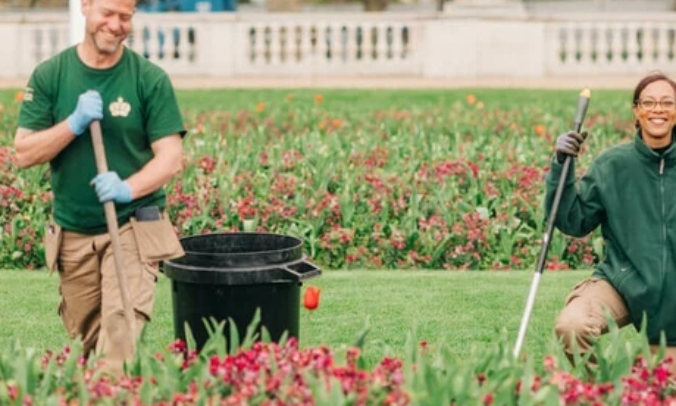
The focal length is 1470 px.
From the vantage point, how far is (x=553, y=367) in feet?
15.0

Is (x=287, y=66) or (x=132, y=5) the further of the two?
(x=287, y=66)

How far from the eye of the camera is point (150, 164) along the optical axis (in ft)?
18.0

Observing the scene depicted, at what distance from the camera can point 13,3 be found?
63.9 m

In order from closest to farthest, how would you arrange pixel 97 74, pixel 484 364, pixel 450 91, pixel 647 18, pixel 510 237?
pixel 484 364 → pixel 97 74 → pixel 510 237 → pixel 450 91 → pixel 647 18

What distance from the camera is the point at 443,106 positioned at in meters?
15.7

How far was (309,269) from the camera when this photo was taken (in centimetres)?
555

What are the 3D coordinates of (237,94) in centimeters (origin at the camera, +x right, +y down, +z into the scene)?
(-137, -147, 1991)

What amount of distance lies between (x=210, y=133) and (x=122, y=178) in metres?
7.19

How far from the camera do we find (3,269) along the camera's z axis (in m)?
9.13

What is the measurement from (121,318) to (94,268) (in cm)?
28

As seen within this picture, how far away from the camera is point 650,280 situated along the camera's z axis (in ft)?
18.1

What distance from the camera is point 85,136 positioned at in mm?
5512

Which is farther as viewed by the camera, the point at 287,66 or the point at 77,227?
the point at 287,66

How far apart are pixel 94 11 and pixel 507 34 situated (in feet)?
63.3

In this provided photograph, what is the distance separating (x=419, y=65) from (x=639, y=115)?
62.6 feet

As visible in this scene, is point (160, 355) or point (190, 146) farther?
point (190, 146)

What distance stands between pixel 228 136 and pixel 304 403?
8.62 metres

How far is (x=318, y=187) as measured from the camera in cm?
978

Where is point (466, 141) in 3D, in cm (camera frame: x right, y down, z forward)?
(106, -50, 1200)

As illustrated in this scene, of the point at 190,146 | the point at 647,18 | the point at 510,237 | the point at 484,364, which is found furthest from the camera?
the point at 647,18

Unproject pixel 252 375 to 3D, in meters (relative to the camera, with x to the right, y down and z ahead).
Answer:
(-0.26, 0.52, 4.40)

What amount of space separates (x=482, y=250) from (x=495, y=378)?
4.81 meters
